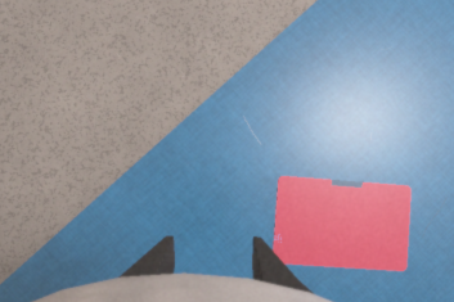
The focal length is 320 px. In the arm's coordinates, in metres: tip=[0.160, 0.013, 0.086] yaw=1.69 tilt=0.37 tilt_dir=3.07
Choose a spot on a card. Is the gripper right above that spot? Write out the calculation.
Card: pixel (342, 224)
Spot straight below the gripper: (209, 208)
Error right in the image ≈ 0.083 m
Error up in the image ≈ -0.010 m
Image right, in the arm's axes = (cos(yaw), sin(yaw)) = (cos(1.69), sin(1.69)) = (-0.119, 0.993)
Image up, in the arm's axes = (-sin(yaw), cos(yaw)) = (-0.993, -0.119)
Move = error right * image right + error up * image up = 0.083 * (-0.119, 0.993) + (-0.010) * (-0.993, -0.119) = (0.000, 0.084) m
New position = tip + move = (0.160, 0.013) + (0.000, 0.084) = (0.160, 0.097) m
Length of the move = sqrt(0.000^2 + 0.084^2) = 0.084 m
Lined up (within 0.02 m)? 0.084 >= 0.02, so no
